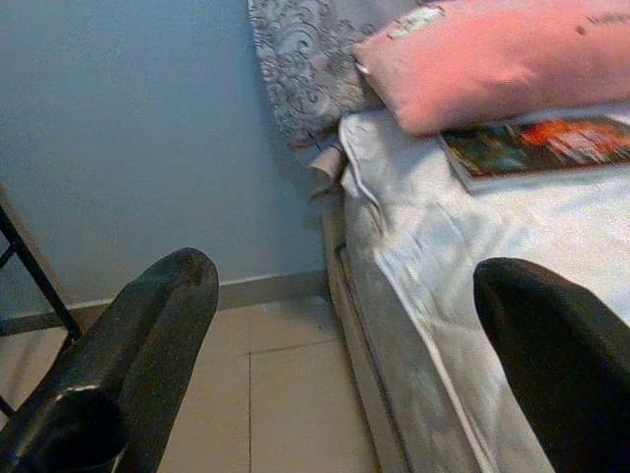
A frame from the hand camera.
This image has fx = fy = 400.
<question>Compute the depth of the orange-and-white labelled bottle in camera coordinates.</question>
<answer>not in view</answer>
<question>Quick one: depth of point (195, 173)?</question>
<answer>91.5 cm</answer>
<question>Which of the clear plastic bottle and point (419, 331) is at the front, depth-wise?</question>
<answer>not in the image</answer>
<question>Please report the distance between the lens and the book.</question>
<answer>44.3 cm</answer>
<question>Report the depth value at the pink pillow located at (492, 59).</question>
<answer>48.0 cm</answer>
